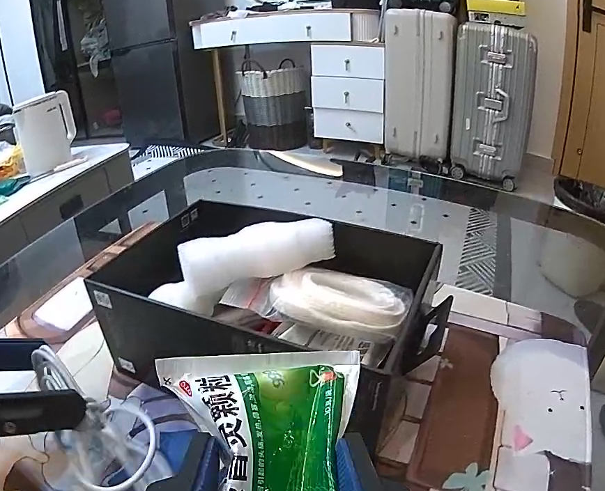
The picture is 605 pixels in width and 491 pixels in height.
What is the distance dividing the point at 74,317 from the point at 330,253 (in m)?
0.21

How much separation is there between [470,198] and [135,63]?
2.29 m

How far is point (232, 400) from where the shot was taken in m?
0.12

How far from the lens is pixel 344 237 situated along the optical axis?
0.896 feet

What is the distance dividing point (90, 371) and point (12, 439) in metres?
0.07

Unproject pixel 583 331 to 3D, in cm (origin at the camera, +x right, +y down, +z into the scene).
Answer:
(22.9, 5.6, 28.9)

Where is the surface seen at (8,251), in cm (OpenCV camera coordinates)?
(-66.4, -2.2, 81.4)

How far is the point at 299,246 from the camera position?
252 millimetres

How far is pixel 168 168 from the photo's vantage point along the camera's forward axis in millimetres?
652

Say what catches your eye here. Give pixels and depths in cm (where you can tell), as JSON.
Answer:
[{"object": "green medicine pouch", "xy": [290, 451], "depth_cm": 10.8}, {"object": "glass table", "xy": [569, 221]}, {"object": "cable", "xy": [116, 443]}, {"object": "box", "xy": [228, 333], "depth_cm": 18.2}]

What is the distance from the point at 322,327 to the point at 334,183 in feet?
1.23

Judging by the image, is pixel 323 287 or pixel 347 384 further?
pixel 323 287

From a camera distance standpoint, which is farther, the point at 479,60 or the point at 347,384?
the point at 479,60

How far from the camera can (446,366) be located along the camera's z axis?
25.9 cm

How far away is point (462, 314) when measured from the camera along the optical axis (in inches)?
12.15

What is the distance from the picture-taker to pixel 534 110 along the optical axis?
1986mm

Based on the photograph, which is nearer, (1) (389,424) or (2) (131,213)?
(1) (389,424)

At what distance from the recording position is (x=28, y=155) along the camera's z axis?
1022 millimetres
